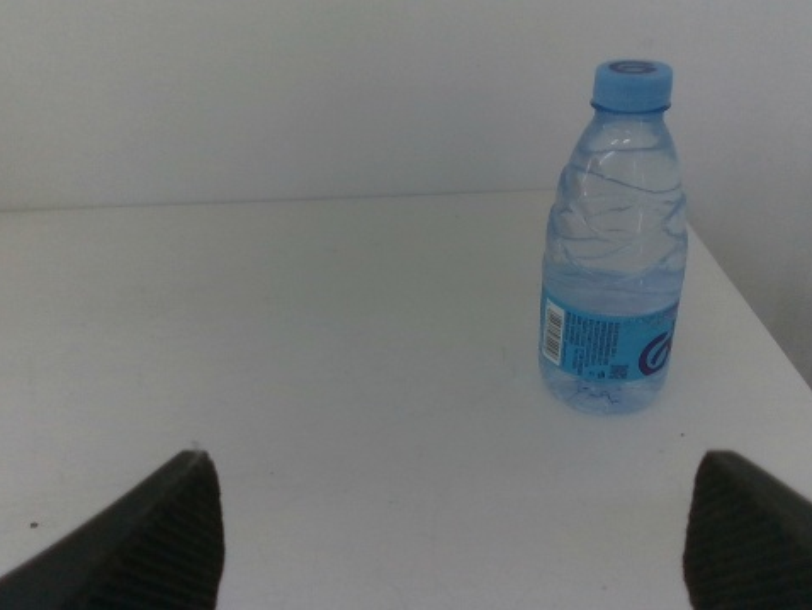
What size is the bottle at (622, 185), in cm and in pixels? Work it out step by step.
Real size ≈ 17.0 cm
Opposite edges: (596, 412), (637, 59)
Apparent size = √((637 − 596)² + (412 − 59)²) = 355 px
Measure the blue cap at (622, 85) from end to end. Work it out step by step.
Real size ≈ 3.0 cm
Opposite edges: (593, 85), (671, 85)
Apparent size = 671 − 593 = 78 px
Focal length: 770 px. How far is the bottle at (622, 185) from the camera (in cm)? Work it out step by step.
Distance from the camera = focal length × real size / apparent size = 770 × 17.0 / 355 = 36.9 cm
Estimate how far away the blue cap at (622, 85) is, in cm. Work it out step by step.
Distance from the camera = focal length × real size / apparent size = 770 × 3.0 / 78 = 29.6 cm
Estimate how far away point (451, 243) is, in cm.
57.3
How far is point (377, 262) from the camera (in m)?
0.550
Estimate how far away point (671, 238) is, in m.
0.346
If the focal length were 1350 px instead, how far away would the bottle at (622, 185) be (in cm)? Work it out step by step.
Distance from the camera = focal length × real size / apparent size = 1350 × 17.0 / 355 = 64.6 cm
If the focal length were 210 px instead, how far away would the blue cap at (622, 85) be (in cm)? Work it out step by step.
Distance from the camera = focal length × real size / apparent size = 210 × 3.0 / 78 = 8.1 cm
